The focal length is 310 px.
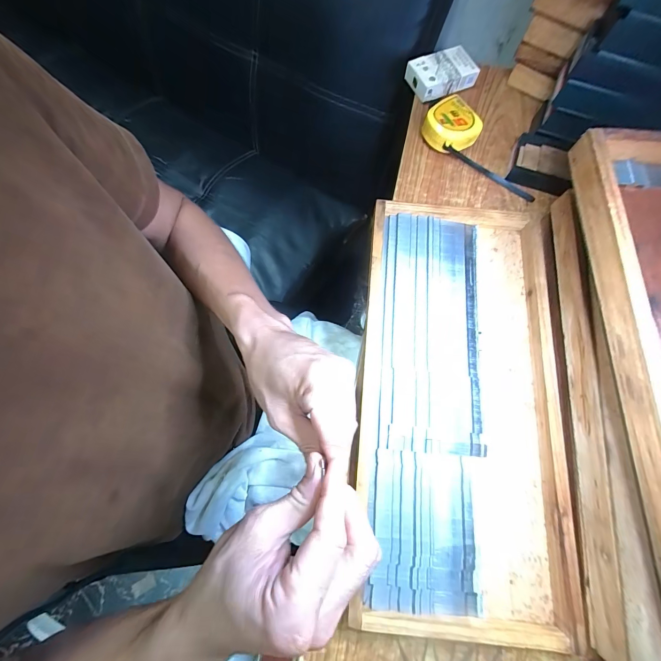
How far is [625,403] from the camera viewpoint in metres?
0.234

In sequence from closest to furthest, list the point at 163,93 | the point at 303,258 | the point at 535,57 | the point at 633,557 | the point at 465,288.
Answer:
the point at 633,557, the point at 465,288, the point at 535,57, the point at 303,258, the point at 163,93

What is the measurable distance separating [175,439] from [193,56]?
1.005 meters

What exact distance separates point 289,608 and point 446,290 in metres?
0.318

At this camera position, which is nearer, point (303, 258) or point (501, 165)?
point (501, 165)

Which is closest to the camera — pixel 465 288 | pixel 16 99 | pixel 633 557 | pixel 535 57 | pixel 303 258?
pixel 16 99

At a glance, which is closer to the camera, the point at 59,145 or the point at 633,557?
the point at 59,145

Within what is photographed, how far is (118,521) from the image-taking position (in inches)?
10.52

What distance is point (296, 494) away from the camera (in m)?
0.209

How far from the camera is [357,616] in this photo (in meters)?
0.267

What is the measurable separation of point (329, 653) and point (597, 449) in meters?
0.296

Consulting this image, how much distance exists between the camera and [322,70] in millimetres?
780

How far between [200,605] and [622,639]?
0.309 m

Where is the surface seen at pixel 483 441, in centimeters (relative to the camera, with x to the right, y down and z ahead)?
(15.7, 11.4, 32.2)

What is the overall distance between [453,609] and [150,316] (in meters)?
0.372

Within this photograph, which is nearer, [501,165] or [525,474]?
[525,474]

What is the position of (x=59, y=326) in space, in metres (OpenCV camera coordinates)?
(-0.168, -0.003, 0.194)

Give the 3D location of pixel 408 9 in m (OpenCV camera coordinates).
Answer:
(0.132, -0.544, 0.530)

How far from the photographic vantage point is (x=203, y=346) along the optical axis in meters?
0.349

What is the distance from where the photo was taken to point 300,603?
0.161 metres

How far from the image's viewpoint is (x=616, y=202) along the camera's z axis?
255mm

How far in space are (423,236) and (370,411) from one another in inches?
8.63

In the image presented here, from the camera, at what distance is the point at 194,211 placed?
0.364 meters
